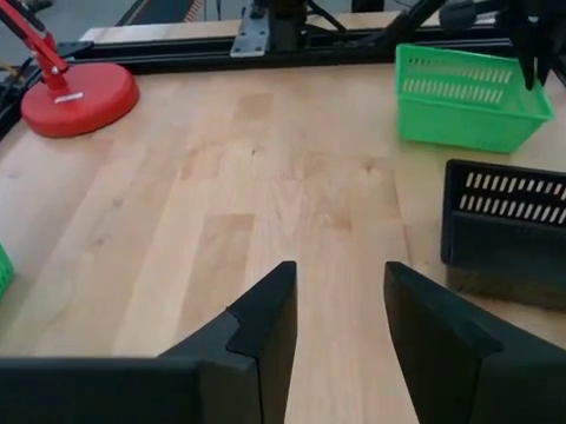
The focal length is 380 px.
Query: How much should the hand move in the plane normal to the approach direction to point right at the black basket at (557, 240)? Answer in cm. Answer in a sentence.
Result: It's 21.0 cm right and 7.9 cm down in the gripper's frame.
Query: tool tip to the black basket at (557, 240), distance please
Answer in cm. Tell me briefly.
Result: My estimate: 30.7 cm.
